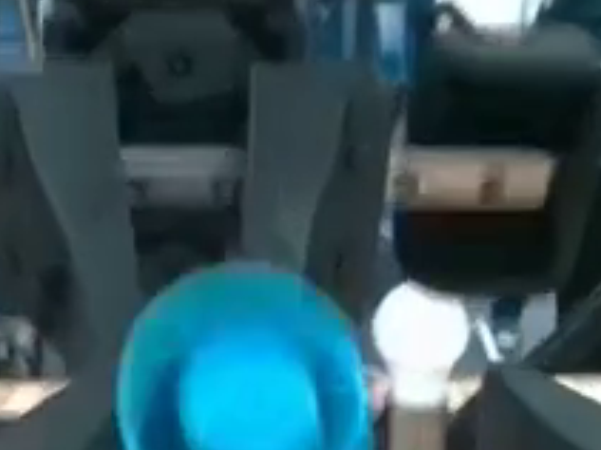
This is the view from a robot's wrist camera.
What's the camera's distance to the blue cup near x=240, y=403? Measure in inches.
3.6in

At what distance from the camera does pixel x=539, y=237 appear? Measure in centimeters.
22.2cm

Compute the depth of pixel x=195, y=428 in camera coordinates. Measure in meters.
0.092m

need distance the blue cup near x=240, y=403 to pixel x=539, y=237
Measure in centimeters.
14.5cm

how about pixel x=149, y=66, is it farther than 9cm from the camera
yes

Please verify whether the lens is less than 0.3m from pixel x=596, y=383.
no

